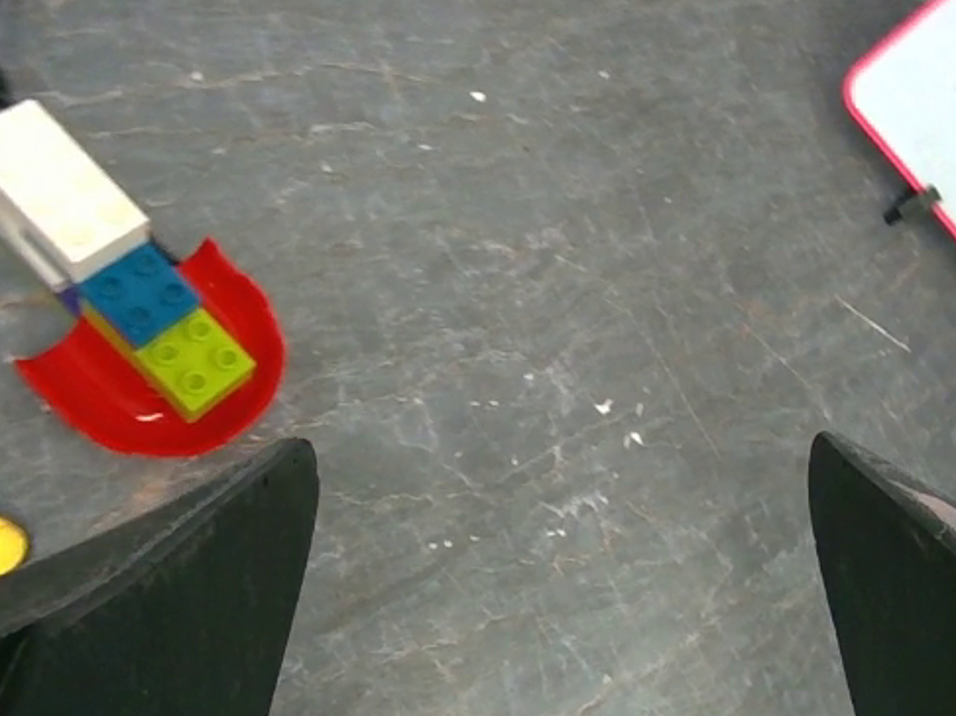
[request] To approach the blue block at (142, 296) from its side facing away from the gripper, should you come in from the left or right, in the camera's view?
[reply] Left
[request] If you cut the picture in two and binned the half without the blue block at (142, 296), which half, left or right, did you bin?
[reply] Right
[request] If I nudge the white block at (50, 201) horizontally to increase its separation from the gripper, does it move right or left?
[reply] Left
[request] Suppose the image is rotated 180 degrees. Which of the green block at (193, 362) or the white block at (50, 201) would end up nearer the top edge?
[reply] The green block
